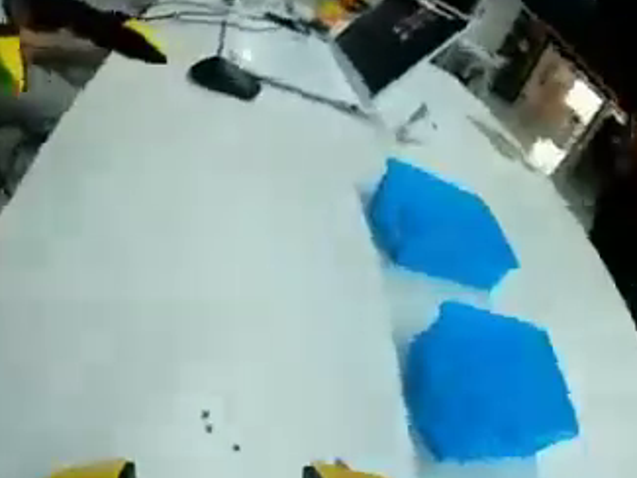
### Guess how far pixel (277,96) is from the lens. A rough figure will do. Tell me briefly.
Along the camera's viewing axis, pixel (277,96) is 23 in out.

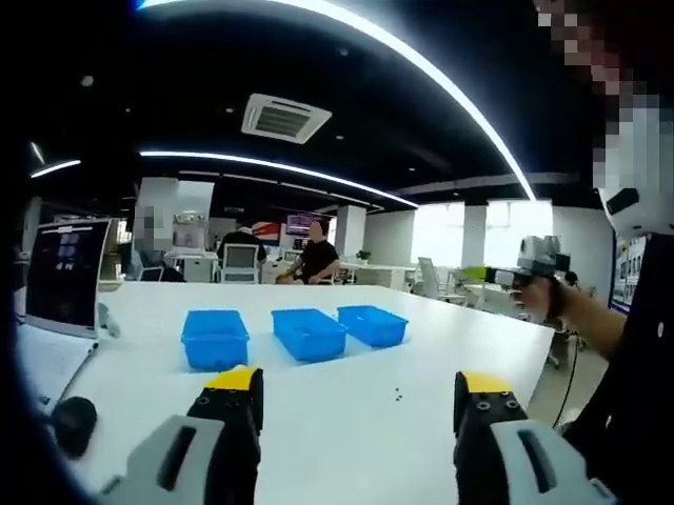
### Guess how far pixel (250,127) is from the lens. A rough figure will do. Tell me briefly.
Along the camera's viewing axis, pixel (250,127) is 82 in out.

